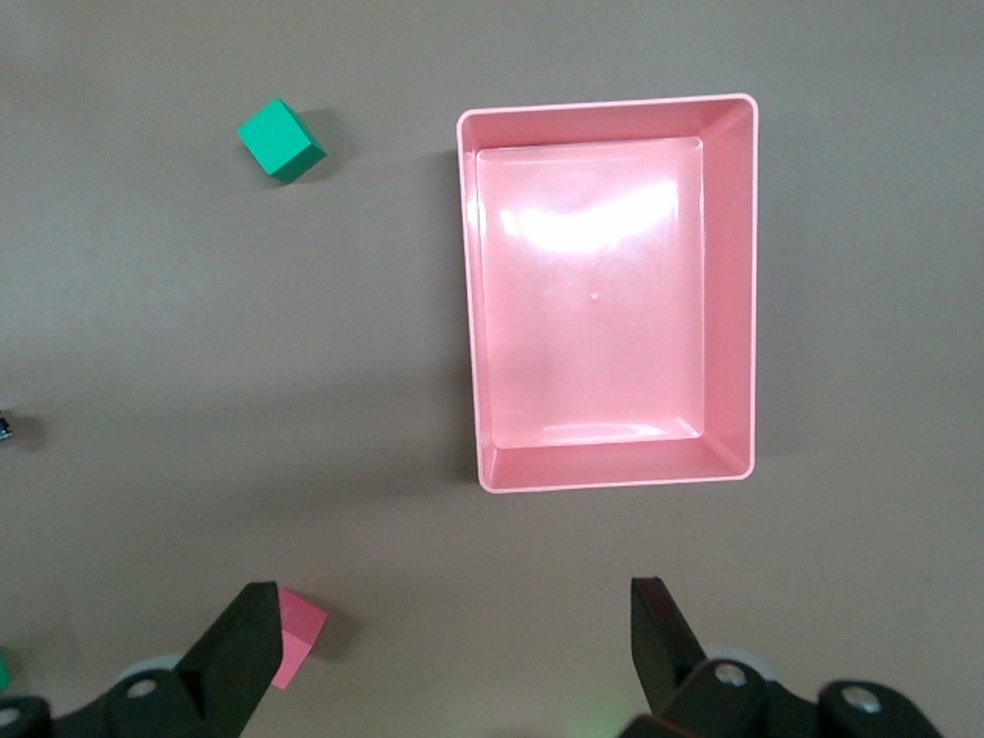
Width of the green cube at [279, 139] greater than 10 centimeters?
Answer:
No
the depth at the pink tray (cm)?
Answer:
58 centimeters
